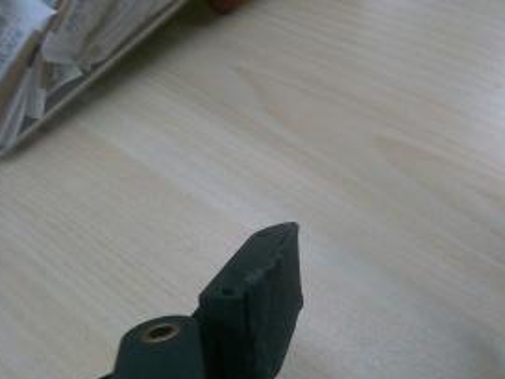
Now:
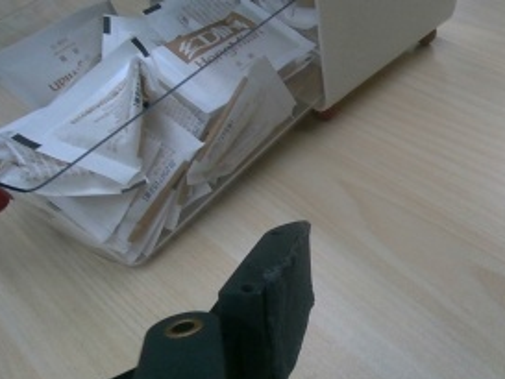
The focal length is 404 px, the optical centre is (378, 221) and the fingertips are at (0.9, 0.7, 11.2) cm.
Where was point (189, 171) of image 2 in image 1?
[44, 44]
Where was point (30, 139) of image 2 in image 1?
out of view
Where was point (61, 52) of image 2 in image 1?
out of view
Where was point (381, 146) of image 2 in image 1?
[282, 35]
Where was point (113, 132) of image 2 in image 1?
out of view
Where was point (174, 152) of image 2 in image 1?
[20, 20]
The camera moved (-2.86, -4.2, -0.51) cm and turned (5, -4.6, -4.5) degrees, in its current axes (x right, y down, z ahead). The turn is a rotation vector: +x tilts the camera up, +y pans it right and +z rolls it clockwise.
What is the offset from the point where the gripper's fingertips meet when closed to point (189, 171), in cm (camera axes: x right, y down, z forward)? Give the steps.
Match in image 1: (44, 44)
Lens distortion: small
Without the rotation = (44, 44) rotated by (-5, 4.6, 4.5) degrees = (117, 71)
Parallax in y = 71 - 171 = -100 px
Pixels from centre = 71 - 221 = -150 px
Depth = (focal length * move down - pixels from centre * move ahead) / parallax = (404 * (-4.2) - (-150) * (-0.51)) / (-100) = (-1696.8 - 76.5) / (-100) = -1773.3 / (-100) = 17.7 cm
Right of the camera = (x - centre x) * depth / focal length = (189 - 378) * 17.7 / 404 = -8.3 cm
Down from the camera = (y - centre y) * depth / focal length = (171 - 221) * 17.7 / 404 = -2.2 cm
Offset = (right, down, depth) - fingertips = (-8.3, -2.2, 17.7) - (0.9, 0.7, 11.2) = (-9.2, -2.9, 6.5) cm
Between the fingers? no
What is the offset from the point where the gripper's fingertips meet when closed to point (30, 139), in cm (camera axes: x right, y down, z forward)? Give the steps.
Match in image 1: out of view, so can't triangulate
Estimated depth: about 16.0 cm
Right of the camera: about -14.0 cm
Down from the camera: about -3.3 cm
Offset = (right, down, depth) - fingertips = (-14.0, -3.3, 16.0) - (0.9, 0.7, 11.2) = (-14.9, -4.0, 4.8) cm
Between the fingers? no
